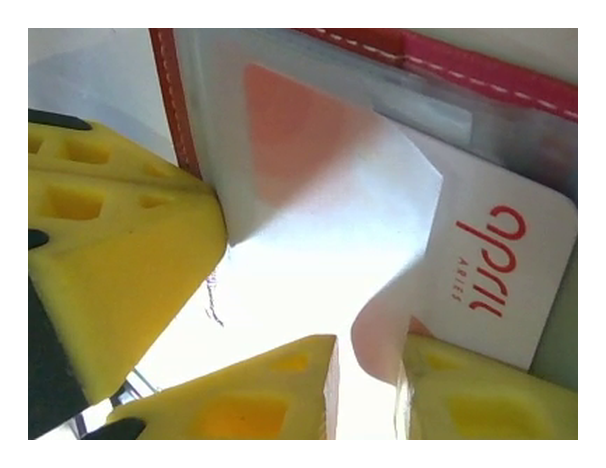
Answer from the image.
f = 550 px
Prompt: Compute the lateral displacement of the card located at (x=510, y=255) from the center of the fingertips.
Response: right: 1.8 cm

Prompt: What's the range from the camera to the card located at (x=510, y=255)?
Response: 7.1 cm

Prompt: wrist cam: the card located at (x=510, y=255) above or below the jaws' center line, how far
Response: up: 3.0 cm

